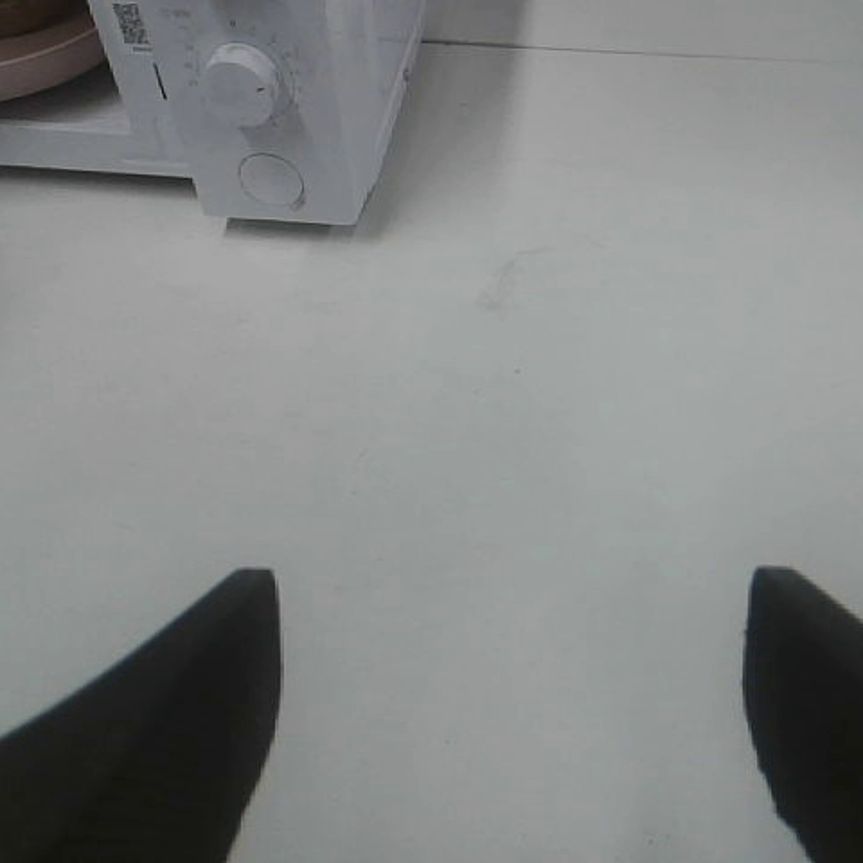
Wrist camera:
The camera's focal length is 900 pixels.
**Can I get the width of the button at pixel x=272, y=180?**
About 35 mm.

